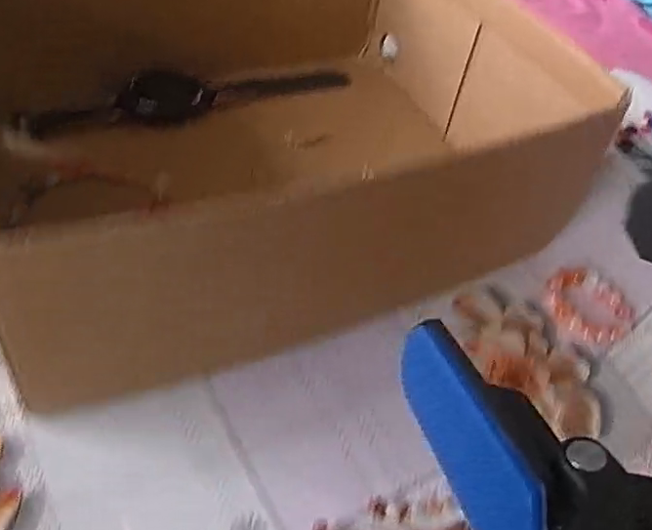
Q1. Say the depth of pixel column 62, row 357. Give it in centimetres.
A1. 19.4 centimetres

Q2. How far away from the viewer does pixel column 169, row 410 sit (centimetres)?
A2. 24.3 centimetres

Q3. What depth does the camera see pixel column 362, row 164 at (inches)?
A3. 14.4 inches

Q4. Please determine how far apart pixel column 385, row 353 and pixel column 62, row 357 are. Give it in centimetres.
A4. 15.1 centimetres

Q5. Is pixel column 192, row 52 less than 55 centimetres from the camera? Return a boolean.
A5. true

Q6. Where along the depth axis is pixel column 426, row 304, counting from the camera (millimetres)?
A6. 311 millimetres

